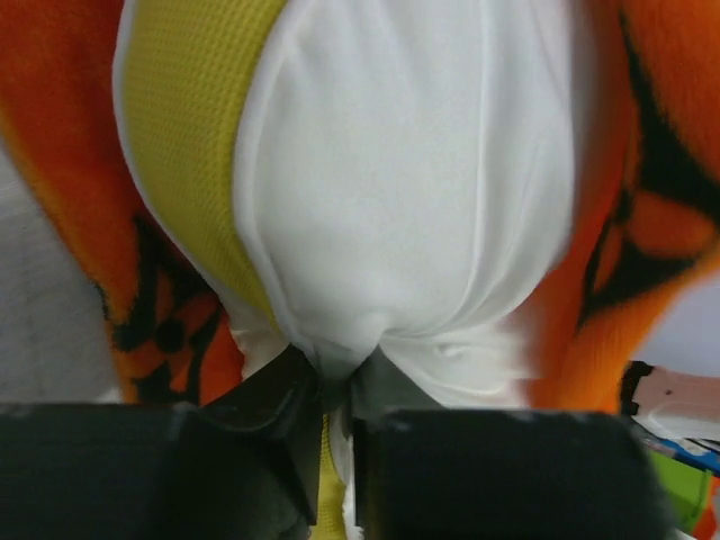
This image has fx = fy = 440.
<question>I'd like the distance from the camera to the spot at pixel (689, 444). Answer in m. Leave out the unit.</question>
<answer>0.442</answer>
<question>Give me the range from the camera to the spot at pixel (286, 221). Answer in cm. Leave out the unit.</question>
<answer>9.4</answer>
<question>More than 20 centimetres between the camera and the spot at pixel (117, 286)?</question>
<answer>No.</answer>
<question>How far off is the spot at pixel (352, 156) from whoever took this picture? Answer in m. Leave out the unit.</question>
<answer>0.099</answer>
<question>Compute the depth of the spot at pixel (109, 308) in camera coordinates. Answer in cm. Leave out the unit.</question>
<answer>11.9</answer>
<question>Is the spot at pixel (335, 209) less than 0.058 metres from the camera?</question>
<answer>No.</answer>
